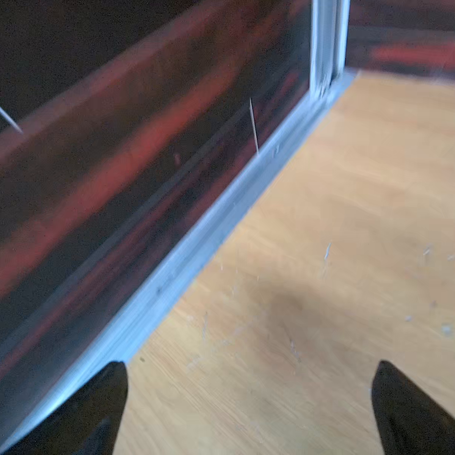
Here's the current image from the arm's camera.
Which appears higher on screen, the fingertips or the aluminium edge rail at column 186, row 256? the aluminium edge rail at column 186, row 256
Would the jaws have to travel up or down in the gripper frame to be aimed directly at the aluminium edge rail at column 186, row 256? down
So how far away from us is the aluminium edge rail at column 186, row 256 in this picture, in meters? 0.280 meters
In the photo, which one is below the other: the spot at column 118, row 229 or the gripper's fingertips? the gripper's fingertips
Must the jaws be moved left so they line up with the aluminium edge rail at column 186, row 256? yes
